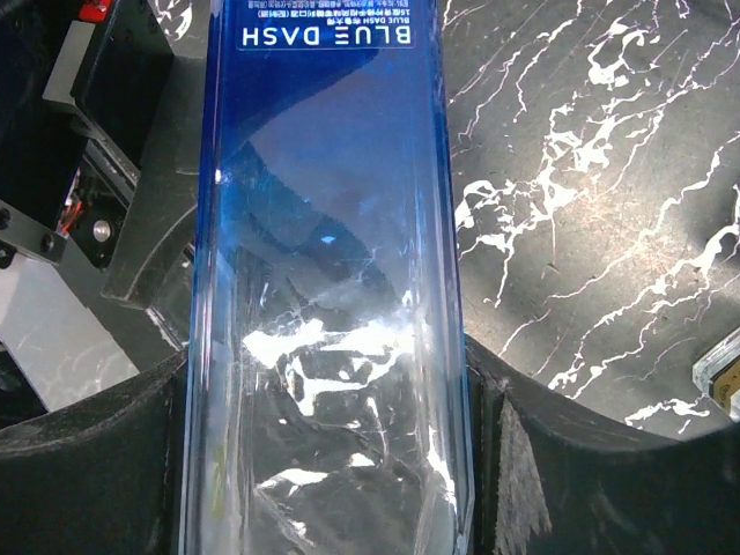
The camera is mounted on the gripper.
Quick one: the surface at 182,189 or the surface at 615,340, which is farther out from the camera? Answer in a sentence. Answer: Between the surface at 182,189 and the surface at 615,340, the one that lies farther from the camera is the surface at 615,340.
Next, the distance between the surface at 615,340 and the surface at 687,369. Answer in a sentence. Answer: The straight-line distance between the surface at 615,340 and the surface at 687,369 is 46 millimetres.
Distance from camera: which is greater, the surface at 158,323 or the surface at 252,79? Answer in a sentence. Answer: Comparing the surface at 158,323 with the surface at 252,79, the object at greater depth is the surface at 158,323.
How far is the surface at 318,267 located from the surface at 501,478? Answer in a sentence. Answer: The estimated distance from the surface at 501,478 to the surface at 318,267 is 55 millimetres.
